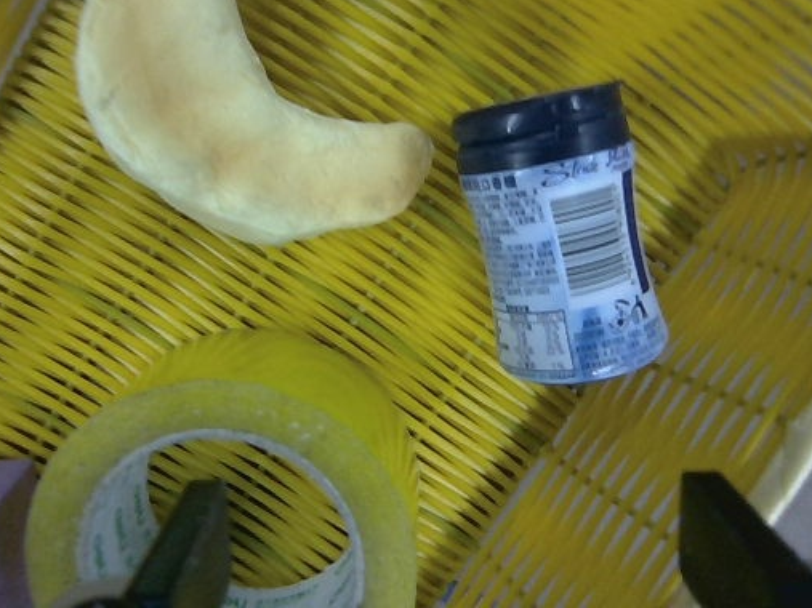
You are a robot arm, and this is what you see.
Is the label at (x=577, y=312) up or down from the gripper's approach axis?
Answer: up
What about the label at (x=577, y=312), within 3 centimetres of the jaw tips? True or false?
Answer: false
